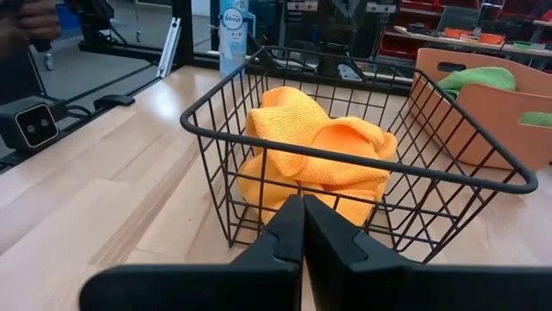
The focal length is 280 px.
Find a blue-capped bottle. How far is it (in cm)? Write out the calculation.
Pixel: (236, 30)
Edge pixels: (220, 38), (246, 38)
Span in pixels = 246 - 220 = 26 px
True span: about 5.4 cm
Distance = focal length * true span / span in pixels = 280 * 5.4 / 26 = 58.2 cm
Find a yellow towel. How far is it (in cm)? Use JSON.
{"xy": [291, 121], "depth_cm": 25.6}
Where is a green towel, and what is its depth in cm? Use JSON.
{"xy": [495, 77], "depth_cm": 48.9}
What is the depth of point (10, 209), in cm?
24.9
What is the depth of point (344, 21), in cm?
42.4
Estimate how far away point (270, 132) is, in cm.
23.7
